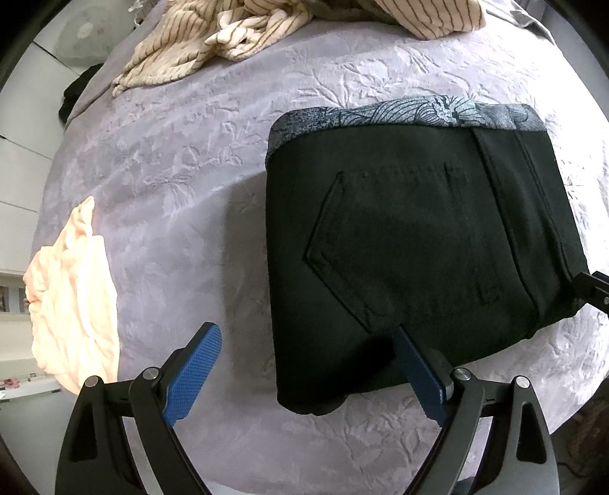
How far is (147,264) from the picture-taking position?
22.3 centimetres

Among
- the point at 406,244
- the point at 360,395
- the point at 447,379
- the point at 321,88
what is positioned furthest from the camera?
the point at 321,88

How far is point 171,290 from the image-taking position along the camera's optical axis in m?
0.212

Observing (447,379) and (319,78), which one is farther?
(319,78)

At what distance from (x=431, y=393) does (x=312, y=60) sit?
0.335 meters

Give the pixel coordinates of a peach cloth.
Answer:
(72, 301)

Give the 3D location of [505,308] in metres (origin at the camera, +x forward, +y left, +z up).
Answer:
(0.109, -0.129, -0.032)

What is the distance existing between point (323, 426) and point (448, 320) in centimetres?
14.4

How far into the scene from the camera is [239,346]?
194 mm

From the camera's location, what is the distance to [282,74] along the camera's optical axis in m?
0.220

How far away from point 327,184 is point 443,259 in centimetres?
8.2

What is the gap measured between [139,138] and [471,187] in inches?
15.86

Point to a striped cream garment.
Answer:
(267, 38)

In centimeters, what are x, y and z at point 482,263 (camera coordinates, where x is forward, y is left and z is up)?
(11.7, -11.0, -0.3)

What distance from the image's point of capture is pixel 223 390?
0.631 feet

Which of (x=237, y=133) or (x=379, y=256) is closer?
(x=379, y=256)

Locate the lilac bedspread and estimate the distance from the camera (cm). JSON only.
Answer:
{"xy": [171, 171], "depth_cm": 23.1}

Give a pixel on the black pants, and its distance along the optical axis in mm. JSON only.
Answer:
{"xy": [411, 259], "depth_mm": 122}

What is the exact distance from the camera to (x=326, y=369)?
11.7 cm

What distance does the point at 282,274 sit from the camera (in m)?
0.132

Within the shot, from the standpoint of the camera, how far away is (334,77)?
204 millimetres
